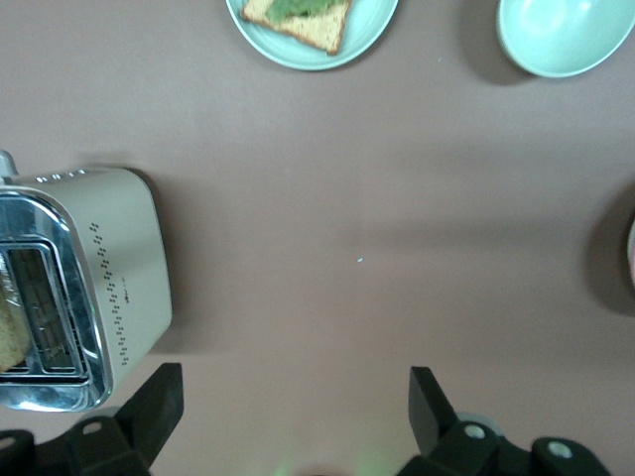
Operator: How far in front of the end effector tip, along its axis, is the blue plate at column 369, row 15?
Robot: ~294 mm.
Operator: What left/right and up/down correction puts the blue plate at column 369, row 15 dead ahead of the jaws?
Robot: 65 mm right and 294 mm up.
